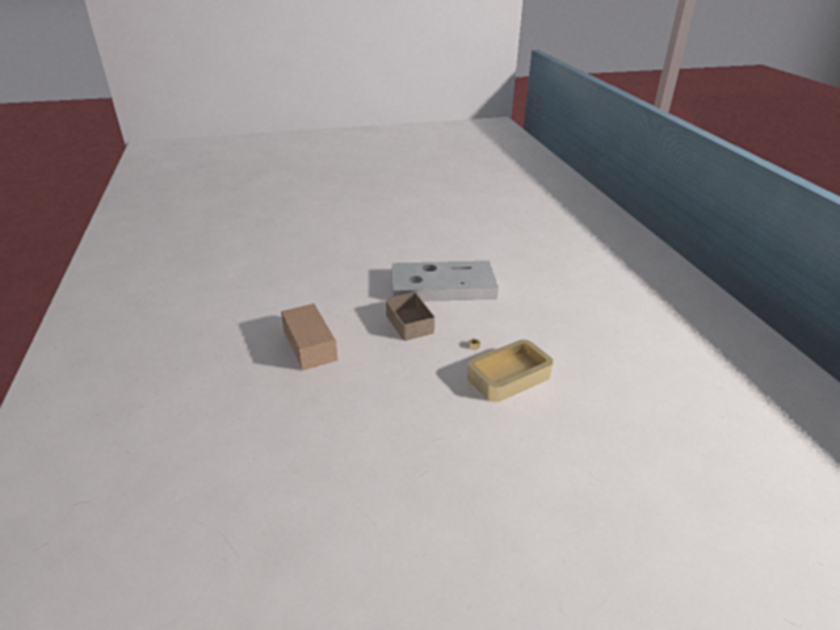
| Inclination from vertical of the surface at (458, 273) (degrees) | 88° |
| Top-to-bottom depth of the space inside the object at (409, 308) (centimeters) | 2.7 cm |
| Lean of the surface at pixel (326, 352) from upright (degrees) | 0° |
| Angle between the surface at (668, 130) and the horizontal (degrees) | 90° |
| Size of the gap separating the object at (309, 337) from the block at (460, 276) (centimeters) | 12.6 cm |
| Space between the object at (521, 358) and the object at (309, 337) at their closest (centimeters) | 17.8 cm |
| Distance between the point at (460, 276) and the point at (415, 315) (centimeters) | 11.0 cm |
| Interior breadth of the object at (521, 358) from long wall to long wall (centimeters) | 4.7 cm |
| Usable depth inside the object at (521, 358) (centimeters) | 1.7 cm |
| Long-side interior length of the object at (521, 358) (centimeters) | 8.7 cm |
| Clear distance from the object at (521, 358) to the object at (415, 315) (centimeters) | 10.0 cm |
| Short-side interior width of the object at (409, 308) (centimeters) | 4.8 cm |
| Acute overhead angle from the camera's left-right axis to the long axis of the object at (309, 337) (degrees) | 65° |
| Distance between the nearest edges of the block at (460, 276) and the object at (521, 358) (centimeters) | 13.8 cm |
